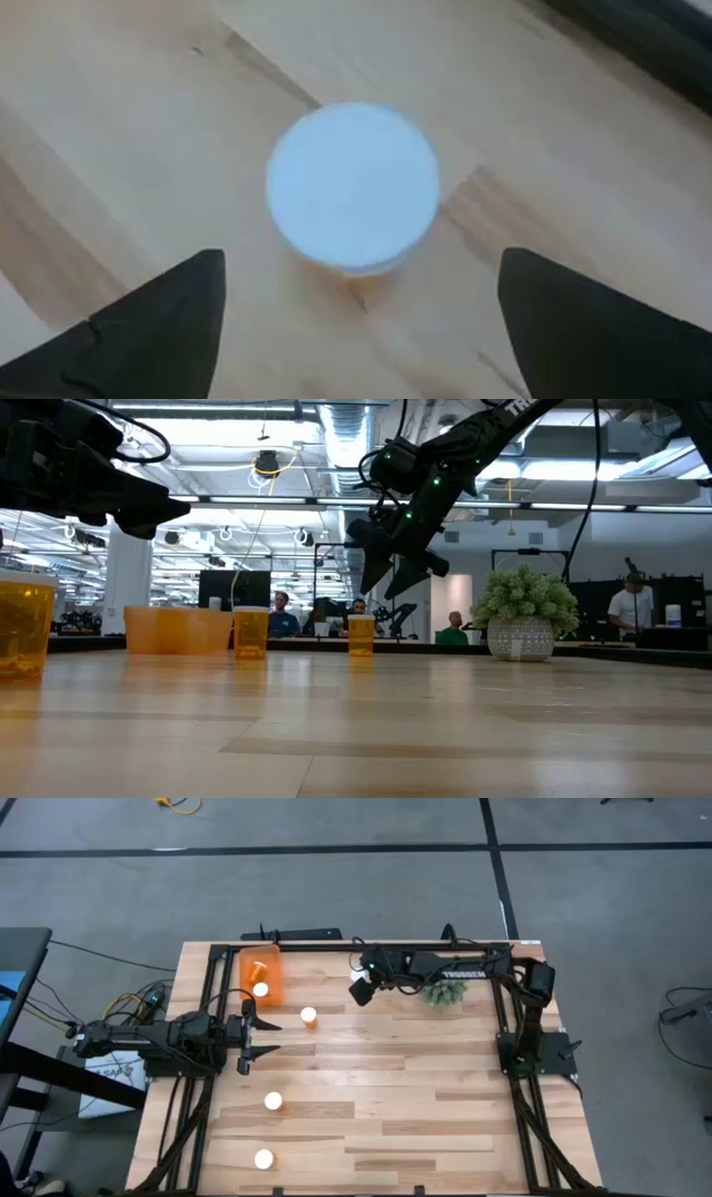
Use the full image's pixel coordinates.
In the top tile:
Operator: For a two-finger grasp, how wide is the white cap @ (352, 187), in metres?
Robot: 0.046 m
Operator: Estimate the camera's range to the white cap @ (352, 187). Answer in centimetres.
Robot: 14.9 cm
